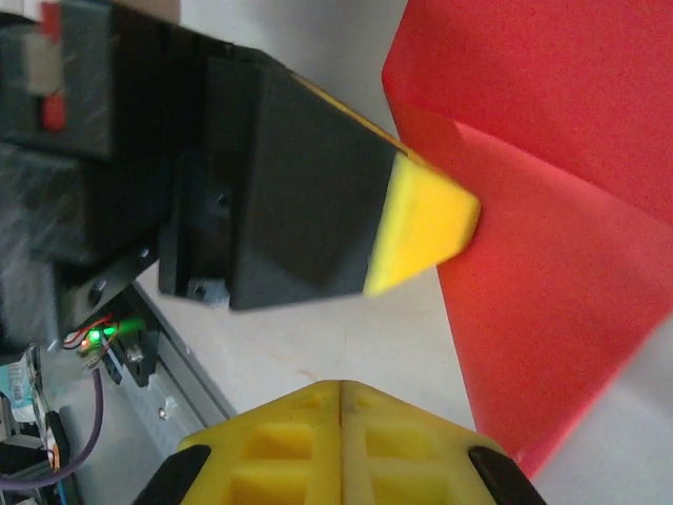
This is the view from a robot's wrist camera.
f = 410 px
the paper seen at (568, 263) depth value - 10.5 cm
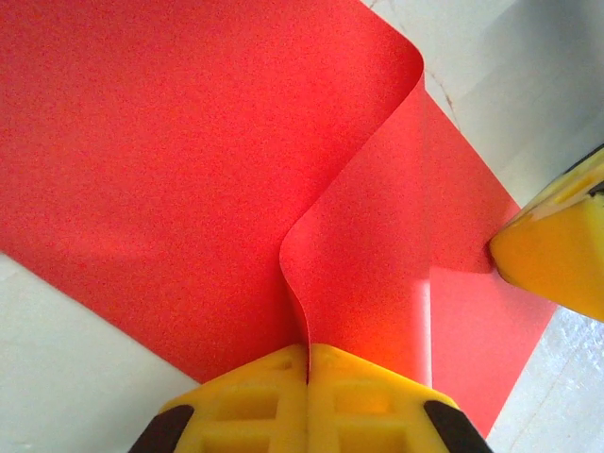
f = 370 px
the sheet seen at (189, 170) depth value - 8.4 cm
